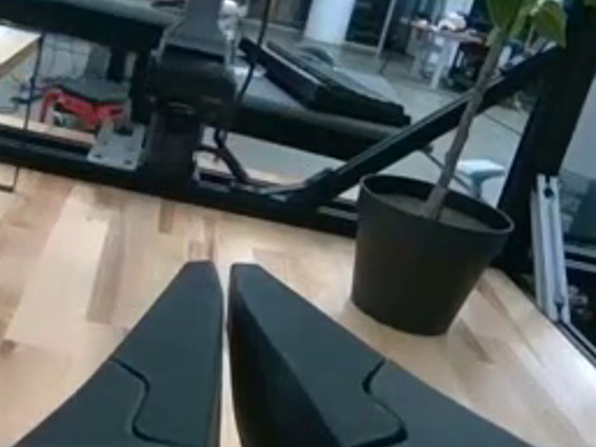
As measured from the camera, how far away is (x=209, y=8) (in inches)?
28.29

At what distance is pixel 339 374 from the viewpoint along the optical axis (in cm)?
7.5

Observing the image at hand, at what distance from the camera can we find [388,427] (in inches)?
2.57

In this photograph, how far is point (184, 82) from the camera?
29.69 inches

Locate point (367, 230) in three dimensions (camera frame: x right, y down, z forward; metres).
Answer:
(0.060, 0.005, 0.708)

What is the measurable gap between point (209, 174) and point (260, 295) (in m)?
0.81

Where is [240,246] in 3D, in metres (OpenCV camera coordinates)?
(-0.057, 0.022, 0.726)

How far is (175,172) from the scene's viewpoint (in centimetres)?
84.6

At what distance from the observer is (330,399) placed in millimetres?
69

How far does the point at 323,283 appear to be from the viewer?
2.322 ft

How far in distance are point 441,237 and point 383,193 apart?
13.4 cm

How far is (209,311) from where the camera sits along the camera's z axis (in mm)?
88

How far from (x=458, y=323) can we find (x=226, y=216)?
24.6 centimetres

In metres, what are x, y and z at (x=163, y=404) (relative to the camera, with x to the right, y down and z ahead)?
(-0.012, 0.016, 0.066)

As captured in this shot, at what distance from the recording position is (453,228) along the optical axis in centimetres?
64.8
